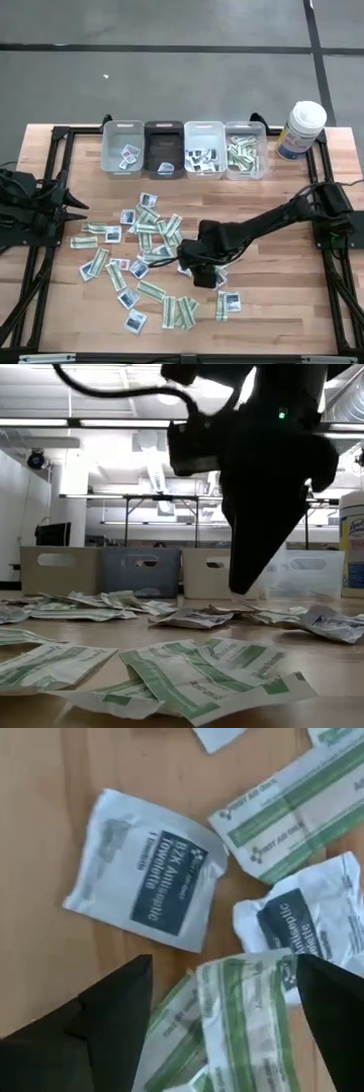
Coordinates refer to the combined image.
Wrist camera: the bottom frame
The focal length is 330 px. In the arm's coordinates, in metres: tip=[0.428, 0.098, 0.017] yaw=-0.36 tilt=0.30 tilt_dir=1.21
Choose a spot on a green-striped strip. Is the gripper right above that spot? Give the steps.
Green-striped strip: pixel (239, 1016)
Where the gripper would land: (225, 956)
Offset right in the image ≈ 0.006 m
Offset up in the image ≈ -0.025 m
Image right, in the arm's axes = (cos(yaw), sin(yaw)) = (cos(-0.36), sin(-0.36)) = (0.936, -0.352)
Image up, in the arm's axes = (-sin(yaw), cos(yaw)) = (0.352, 0.936)
Move = offset right × image right + offset up × image up = 0.006 × (0.936, -0.352) + (-0.025) × (0.352, 0.936) = (-0.003, -0.026) m
Target = tip + move = (0.428, 0.098) + (-0.003, -0.026) = (0.425, 0.072) m
Distance to move = √((-0.003)² + (-0.026)²) = 0.026 m
Lined up (within 0.02 m)? 0.026 ≥ 0.02, so no
